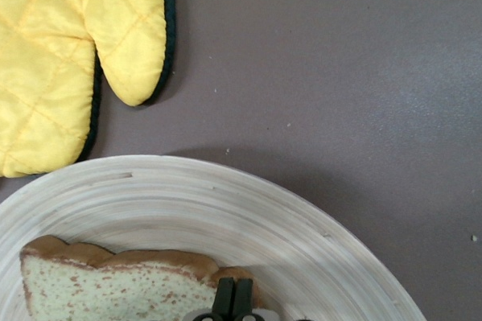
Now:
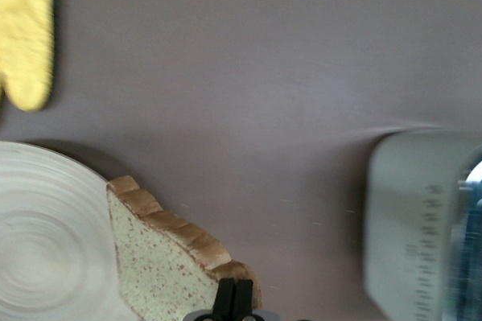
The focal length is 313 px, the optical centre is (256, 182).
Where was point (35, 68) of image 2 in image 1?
[141, 18]
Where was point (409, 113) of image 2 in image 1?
out of view
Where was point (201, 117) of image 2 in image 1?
[479, 26]
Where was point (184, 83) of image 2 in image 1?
out of view
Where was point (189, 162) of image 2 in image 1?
[466, 138]
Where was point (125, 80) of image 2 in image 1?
[299, 0]
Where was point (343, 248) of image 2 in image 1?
out of view
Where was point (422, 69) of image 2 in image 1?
out of view
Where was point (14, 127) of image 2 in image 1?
[122, 145]
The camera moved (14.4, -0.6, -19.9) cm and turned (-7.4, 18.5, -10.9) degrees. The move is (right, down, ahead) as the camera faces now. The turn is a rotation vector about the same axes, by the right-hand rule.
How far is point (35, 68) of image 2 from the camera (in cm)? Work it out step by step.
Same point in image 1: (141, 18)
Lens distortion: small
With the camera's turn undone = (141, 18) rotated by (7.4, -18.5, 10.9) degrees = (38, -113)
Disparity in y = -113 - 68 = -181 px
Pixels from centre = -113 - 182 = -295 px
Depth = (focal length * move down - pixels from centre * move ahead) / disparity = (313 * (-0.6) - (-295) * (-19.9)) / (-181) = (-187.8 - 5870.5) / (-181) = -6058.3 / (-181) = 33.5 cm
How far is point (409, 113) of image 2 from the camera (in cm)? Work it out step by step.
Same point in image 1: out of view, so can't triangulate
Depth by eye ≈ 41.6 cm
